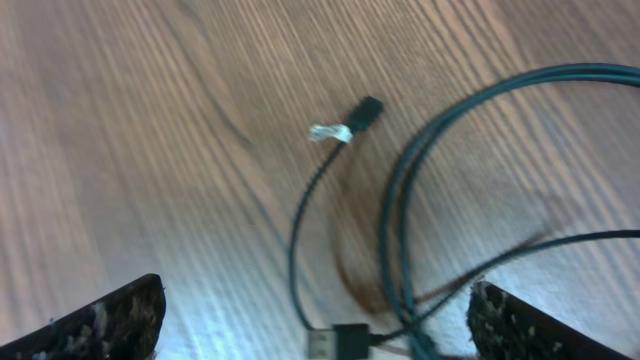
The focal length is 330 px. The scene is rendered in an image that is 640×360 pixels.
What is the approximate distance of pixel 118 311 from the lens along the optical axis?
0.074 metres

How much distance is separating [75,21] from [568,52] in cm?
32.2

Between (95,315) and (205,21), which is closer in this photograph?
(95,315)

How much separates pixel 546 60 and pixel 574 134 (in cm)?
4.5

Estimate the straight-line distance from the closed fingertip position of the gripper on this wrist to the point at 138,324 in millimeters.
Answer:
47

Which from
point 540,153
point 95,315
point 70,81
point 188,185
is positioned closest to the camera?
point 95,315

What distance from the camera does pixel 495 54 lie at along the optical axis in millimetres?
186

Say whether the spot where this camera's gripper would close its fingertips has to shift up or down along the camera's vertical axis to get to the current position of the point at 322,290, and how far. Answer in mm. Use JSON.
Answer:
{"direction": "down", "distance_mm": 28}

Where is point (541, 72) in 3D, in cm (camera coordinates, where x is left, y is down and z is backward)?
(-12.3, -6.1, -18.0)

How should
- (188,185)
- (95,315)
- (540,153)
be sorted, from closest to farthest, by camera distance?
(95,315) → (540,153) → (188,185)

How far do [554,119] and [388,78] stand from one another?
0.094 meters

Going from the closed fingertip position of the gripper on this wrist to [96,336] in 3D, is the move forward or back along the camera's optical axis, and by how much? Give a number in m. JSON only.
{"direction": "back", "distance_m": 0.028}

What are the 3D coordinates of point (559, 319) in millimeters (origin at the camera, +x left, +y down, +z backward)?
(-122, 71, -164)

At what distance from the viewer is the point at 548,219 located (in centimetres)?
17.1

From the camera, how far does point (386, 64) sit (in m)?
0.194

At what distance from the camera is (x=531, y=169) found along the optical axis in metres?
0.175

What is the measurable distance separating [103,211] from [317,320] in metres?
0.153

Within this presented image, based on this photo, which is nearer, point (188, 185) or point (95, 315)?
point (95, 315)

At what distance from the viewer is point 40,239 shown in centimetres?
21.2

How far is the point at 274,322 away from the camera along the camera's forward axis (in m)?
0.184

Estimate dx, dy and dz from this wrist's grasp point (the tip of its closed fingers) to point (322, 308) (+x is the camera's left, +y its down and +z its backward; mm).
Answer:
(-2, 38, -86)

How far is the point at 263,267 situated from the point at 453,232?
0.109 m

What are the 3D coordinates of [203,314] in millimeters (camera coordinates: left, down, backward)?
(69, 79, -190)

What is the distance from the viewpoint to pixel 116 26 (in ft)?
0.738

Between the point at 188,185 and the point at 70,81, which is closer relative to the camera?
the point at 188,185

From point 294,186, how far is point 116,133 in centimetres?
12.7

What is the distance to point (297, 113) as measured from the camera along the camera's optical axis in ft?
0.649
